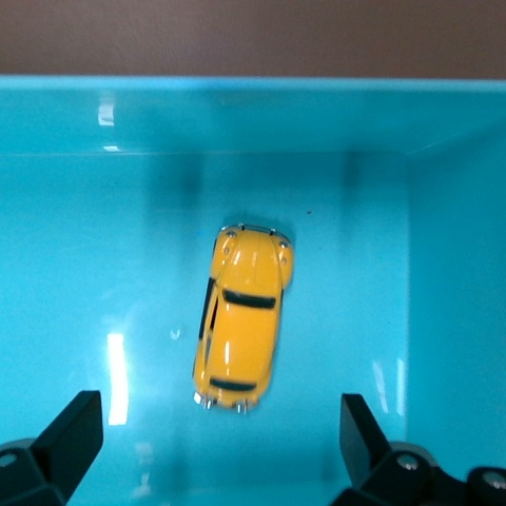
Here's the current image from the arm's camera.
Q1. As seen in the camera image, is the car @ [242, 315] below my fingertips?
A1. No.

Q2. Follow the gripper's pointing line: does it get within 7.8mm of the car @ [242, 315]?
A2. no

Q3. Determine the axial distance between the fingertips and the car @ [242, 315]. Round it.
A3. 7cm along the approach axis.

